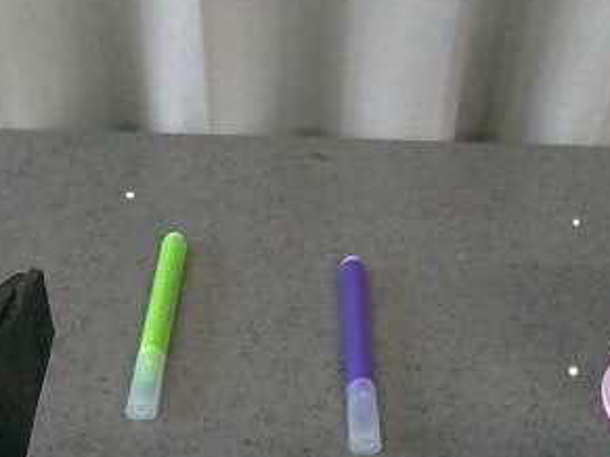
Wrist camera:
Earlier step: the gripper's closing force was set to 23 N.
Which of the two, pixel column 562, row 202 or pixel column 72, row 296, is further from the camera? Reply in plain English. Pixel column 562, row 202, by depth.
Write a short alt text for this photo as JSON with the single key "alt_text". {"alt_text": "Two capped pens, one green and one purple, lying on a speckled grey surface in front of a pale curtain-like backdrop"}
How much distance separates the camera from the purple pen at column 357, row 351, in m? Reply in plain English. Approximately 0.467 m.
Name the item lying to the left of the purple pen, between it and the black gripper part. a green pen
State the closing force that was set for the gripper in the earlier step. 23 N
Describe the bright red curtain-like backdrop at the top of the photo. The backdrop isn't bright red; it is a pale grey or whitish material with vertical folds.
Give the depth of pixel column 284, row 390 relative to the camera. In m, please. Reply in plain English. 0.456 m.
